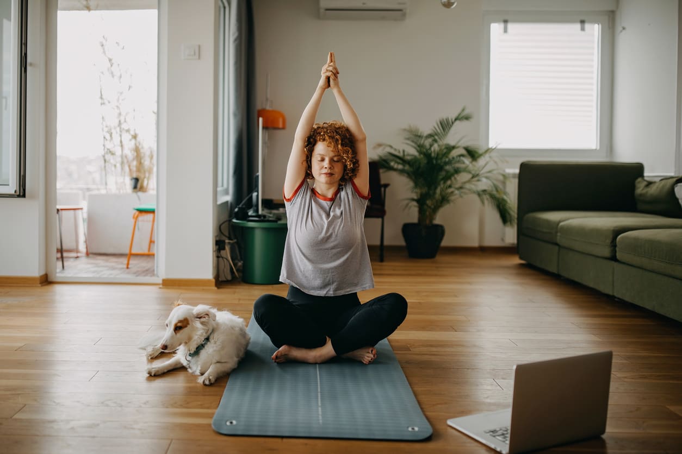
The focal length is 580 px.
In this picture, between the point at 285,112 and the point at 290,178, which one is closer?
the point at 290,178

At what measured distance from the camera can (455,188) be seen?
5332 millimetres

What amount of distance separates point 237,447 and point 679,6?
4.95 metres

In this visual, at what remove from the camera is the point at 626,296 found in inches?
122

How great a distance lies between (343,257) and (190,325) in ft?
1.88

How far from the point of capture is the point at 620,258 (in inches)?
125

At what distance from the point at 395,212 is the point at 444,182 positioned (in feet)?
2.36

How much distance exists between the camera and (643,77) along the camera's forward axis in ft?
16.9

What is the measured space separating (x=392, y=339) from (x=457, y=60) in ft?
12.7

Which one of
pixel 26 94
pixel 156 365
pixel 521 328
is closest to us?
pixel 156 365

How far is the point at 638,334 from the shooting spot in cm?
262

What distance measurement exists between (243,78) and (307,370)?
9.81ft

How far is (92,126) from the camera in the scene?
539 centimetres

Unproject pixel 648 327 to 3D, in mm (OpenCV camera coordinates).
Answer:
(1453, 475, 2760)

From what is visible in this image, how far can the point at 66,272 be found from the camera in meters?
4.10

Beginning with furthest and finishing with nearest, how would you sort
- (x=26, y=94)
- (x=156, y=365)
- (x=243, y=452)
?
(x=26, y=94) → (x=156, y=365) → (x=243, y=452)

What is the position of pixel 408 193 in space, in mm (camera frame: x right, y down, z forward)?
(658, -333, 5711)

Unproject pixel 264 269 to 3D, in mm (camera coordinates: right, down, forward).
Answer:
(-495, 273, 3773)

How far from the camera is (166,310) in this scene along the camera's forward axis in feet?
9.68

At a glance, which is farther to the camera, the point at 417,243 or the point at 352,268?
the point at 417,243

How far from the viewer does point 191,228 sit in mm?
3609

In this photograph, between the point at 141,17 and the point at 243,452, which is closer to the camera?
the point at 243,452

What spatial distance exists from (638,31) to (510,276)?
2.74m
